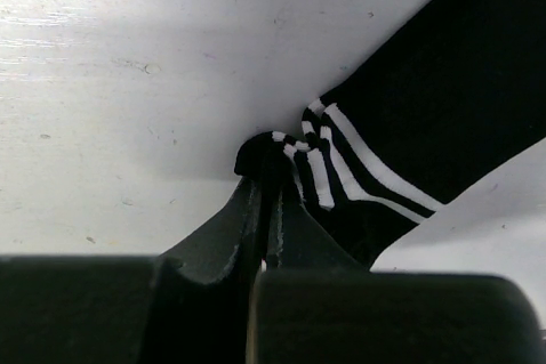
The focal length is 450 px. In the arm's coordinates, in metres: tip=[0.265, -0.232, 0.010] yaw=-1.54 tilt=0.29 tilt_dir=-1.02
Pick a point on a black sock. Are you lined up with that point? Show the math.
Black sock: pixel (497, 67)
Spot straight below the gripper: (270, 172)
Gap right in the image ~ 0.071 m
Gap up in the image ~ 0.036 m
Image right, in the arm's axes = (cos(yaw), sin(yaw)) = (cos(-1.54), sin(-1.54)) = (0.031, -1.000)
Image up, in the arm's axes = (-sin(yaw), cos(yaw)) = (1.000, 0.031)
Move = gap right * image right + gap up * image up = 0.071 * (0.031, -1.000) + 0.036 * (1.000, 0.031) = (0.038, -0.070) m
Goal = tip + move = (0.265, -0.232) + (0.038, -0.070) = (0.303, -0.302) m
Length of the move = sqrt(0.038**2 + (-0.070)**2) = 0.080 m
Lined up (within 0.02 m)? 0.080 >= 0.02, so no
